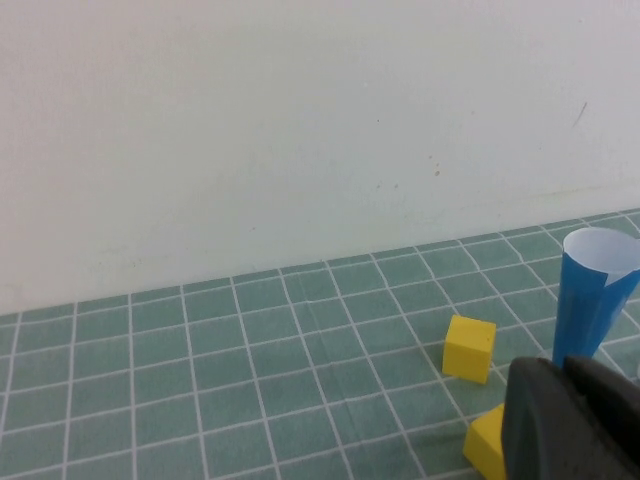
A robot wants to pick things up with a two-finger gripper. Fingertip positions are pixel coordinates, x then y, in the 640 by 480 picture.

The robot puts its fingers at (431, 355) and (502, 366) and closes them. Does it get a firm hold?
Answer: Yes

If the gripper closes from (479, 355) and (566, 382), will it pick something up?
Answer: No

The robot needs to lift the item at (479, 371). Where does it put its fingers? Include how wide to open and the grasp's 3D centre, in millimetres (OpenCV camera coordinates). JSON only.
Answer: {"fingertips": [[433, 350], [502, 366]], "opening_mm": 60, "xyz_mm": [129, 100, 545]}

